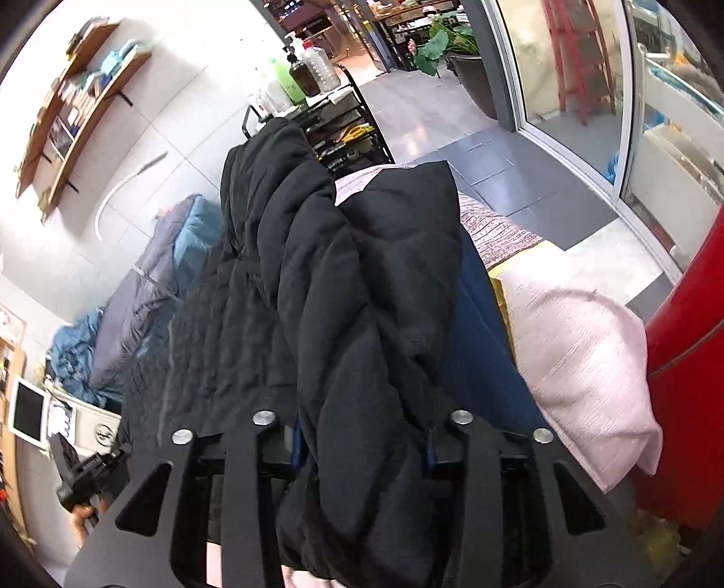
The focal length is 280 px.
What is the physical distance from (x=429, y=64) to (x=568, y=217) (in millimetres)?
1340

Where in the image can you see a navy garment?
[484, 353]

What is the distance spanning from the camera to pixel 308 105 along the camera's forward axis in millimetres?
607

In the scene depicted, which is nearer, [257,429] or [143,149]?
[257,429]

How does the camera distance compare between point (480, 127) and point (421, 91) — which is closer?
point (480, 127)

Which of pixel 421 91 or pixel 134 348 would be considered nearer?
pixel 134 348

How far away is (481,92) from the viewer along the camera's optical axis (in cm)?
129.8

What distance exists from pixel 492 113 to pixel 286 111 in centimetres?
150.4

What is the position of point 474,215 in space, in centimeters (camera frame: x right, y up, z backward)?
(14.9, 10.4, -33.1)

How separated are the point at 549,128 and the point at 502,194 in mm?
618

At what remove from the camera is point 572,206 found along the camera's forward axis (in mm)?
911

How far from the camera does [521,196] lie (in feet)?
3.463

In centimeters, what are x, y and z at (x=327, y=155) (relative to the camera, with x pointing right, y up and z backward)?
(-8.9, 37.9, -68.3)

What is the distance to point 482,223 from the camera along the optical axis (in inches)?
12.67

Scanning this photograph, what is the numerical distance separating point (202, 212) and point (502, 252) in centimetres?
117.0

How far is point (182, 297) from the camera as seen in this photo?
0.896m

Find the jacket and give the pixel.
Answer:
[343,294]

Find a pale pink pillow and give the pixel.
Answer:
(575,362)

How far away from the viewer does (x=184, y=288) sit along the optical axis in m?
0.899

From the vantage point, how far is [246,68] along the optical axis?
77.7 cm
